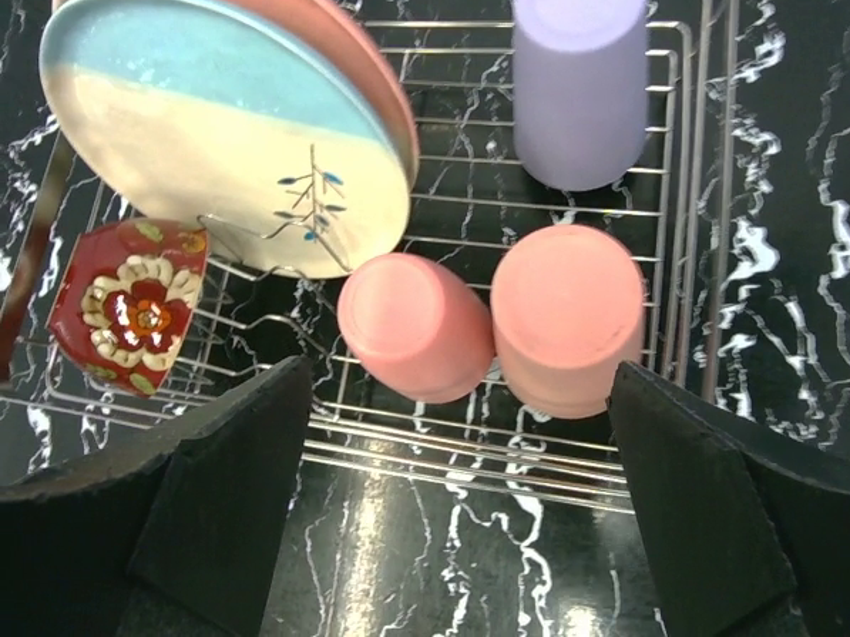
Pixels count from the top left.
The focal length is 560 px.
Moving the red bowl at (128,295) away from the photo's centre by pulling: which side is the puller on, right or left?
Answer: left
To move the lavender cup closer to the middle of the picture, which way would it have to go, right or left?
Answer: left
